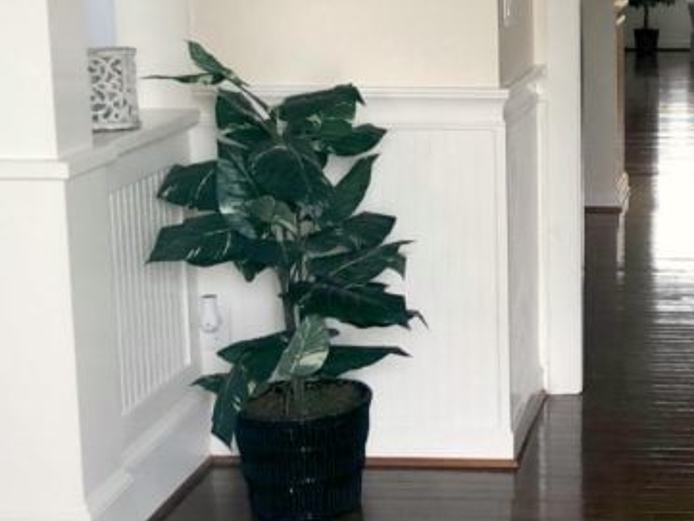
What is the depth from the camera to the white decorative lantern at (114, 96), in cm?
364.1
